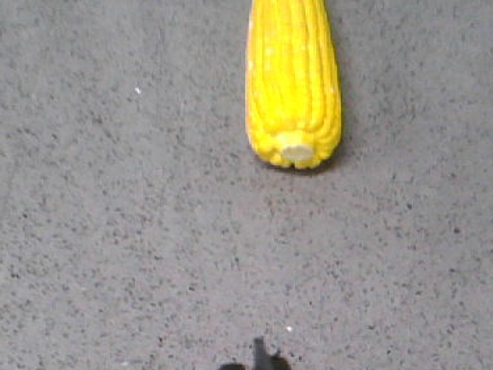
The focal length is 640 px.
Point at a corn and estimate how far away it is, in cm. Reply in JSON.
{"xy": [294, 105], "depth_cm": 32.7}
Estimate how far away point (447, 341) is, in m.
0.298
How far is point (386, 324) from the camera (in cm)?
30.3
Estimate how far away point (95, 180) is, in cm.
35.7
